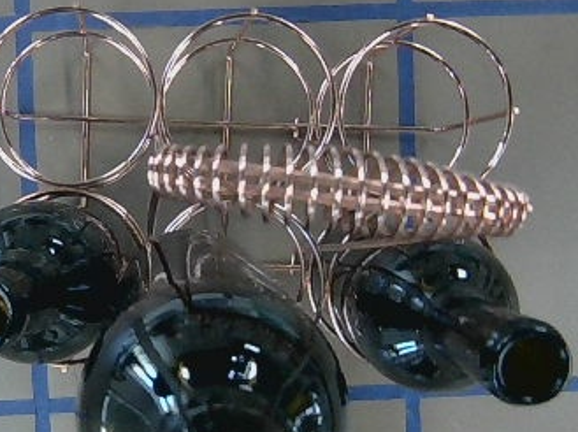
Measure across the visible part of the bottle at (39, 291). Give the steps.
Actual size ~ 7.1 cm
Edges: (34, 361), (48, 198)
Apparent size = sqrt((48 - 34)**2 + (361 - 198)**2) = 164 px
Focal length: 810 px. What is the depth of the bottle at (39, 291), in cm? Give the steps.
Distance = focal length * actual size / apparent size = 810 * 7.1 / 164 = 35.1 cm
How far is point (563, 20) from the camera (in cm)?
50.6
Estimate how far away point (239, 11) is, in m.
0.501
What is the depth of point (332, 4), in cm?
50.2
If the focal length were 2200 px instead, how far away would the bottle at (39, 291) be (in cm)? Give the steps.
Distance = focal length * actual size / apparent size = 2200 * 7.1 / 164 = 95.2 cm
